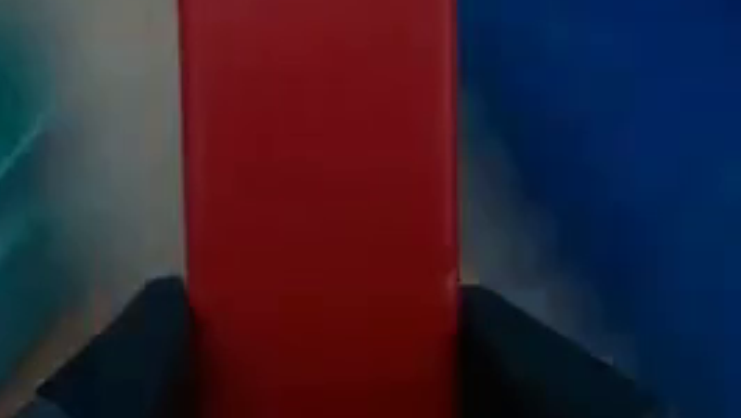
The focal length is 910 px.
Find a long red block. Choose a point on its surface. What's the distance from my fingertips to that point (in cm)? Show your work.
Where the fingertips would meet: pixel (327, 324), depth ≈ 10.9 cm
Long red block: pixel (318, 23), depth ≈ 9.2 cm
Forward = object depth - fingertip depth = 9.2 - 10.9 = -1.7 cm
Right of the fingertips ≈ -0.2 cm
Down from the fingertips ≈ -3.3 cm
Distance = √(forward² + right² + down²) = √((-1.7)² + (-0.2)² + (-3.3)²) = 3.7 cm
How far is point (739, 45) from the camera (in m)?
0.394
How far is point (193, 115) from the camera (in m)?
0.094
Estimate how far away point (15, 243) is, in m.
0.305
